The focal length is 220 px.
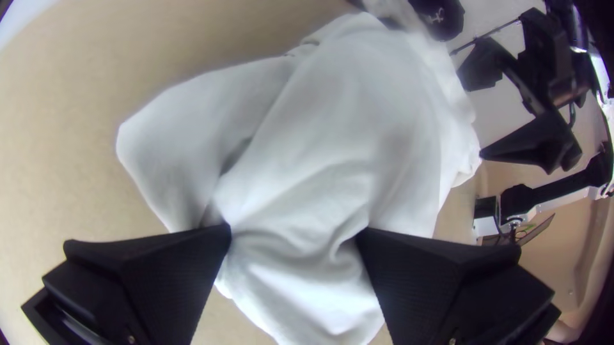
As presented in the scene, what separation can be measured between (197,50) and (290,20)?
8.9 cm

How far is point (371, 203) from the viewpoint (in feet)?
0.331

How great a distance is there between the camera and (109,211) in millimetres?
81

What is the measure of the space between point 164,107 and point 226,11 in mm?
101

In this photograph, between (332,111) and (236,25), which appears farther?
(236,25)

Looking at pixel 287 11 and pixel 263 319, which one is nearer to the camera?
pixel 263 319

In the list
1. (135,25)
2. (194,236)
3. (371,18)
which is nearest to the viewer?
(194,236)

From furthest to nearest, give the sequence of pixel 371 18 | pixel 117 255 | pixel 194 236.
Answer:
pixel 371 18 > pixel 194 236 > pixel 117 255

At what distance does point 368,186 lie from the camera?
0.099m

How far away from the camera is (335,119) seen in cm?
10.3

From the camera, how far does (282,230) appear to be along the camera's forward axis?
9.5 centimetres

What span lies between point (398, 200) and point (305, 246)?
58 mm

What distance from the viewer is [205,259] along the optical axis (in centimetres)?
8.1

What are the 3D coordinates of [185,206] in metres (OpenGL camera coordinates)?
(-0.046, -0.013, -0.088)

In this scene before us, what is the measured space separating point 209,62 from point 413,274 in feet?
0.493

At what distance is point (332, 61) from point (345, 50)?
1.7cm

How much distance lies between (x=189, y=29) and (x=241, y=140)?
0.096m

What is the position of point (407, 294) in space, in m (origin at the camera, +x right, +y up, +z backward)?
(0.043, -0.043, -0.064)

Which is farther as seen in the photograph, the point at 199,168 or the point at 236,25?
the point at 236,25

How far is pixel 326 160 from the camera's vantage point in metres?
0.099

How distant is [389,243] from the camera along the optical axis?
8.0 cm

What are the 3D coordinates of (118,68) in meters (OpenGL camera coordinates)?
(-0.103, 0.064, -0.088)

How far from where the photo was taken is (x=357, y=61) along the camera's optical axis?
11.8cm
